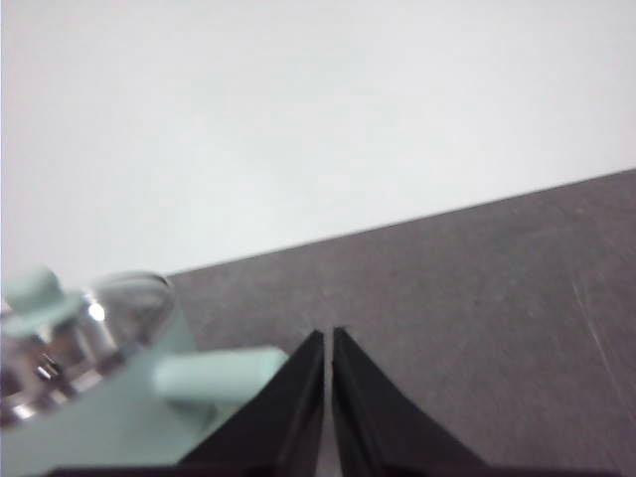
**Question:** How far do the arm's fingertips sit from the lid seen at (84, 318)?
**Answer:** 9.9 inches

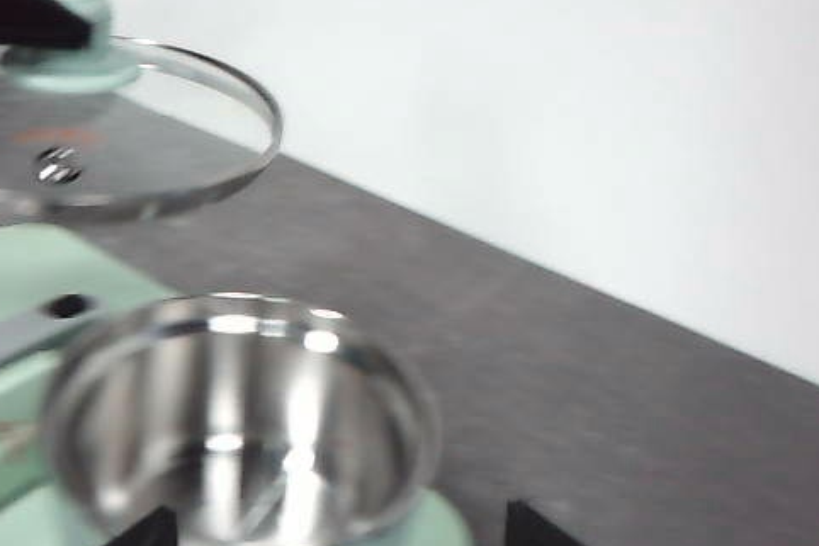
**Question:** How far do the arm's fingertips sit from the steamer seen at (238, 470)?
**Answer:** 10.1 inches

